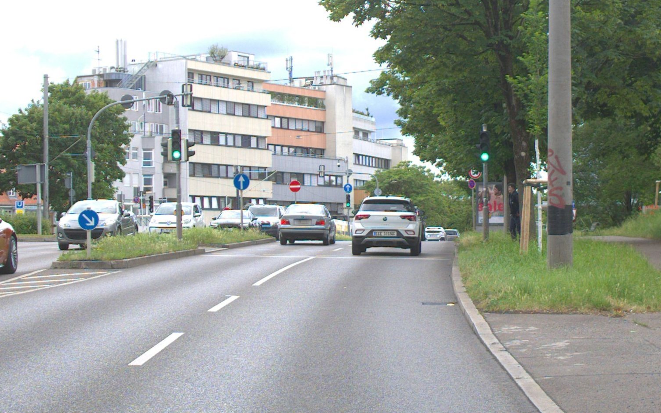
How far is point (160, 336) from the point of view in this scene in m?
15.7

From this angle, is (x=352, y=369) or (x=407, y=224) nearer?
(x=352, y=369)

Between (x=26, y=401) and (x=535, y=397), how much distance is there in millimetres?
3820

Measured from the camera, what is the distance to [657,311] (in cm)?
1832

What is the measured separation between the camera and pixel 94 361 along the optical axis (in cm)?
1321

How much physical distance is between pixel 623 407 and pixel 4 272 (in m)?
17.0

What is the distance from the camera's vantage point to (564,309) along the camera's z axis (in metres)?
18.3

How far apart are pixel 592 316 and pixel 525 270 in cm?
605

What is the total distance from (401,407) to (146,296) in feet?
36.3

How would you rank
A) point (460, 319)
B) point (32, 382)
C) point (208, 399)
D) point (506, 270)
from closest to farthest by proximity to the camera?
point (208, 399)
point (32, 382)
point (460, 319)
point (506, 270)

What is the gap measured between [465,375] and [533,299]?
19.9 feet

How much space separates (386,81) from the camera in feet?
150

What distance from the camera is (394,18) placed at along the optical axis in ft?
108

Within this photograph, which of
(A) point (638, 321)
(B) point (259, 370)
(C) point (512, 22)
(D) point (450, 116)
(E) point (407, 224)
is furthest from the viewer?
(D) point (450, 116)

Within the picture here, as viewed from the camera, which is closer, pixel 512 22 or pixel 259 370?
pixel 259 370

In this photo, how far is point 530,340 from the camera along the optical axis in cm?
1559

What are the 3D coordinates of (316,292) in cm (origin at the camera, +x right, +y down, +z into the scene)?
(-22, 132, 2305)

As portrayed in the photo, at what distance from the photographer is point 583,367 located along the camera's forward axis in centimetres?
1310

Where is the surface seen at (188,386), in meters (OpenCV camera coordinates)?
(-1.10, 1.39, 11.61)

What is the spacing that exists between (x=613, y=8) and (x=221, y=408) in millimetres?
26397

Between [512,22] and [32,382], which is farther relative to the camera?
[512,22]

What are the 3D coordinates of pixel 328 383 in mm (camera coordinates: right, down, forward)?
(-19, 1431, 12215)

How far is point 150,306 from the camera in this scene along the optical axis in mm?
19540
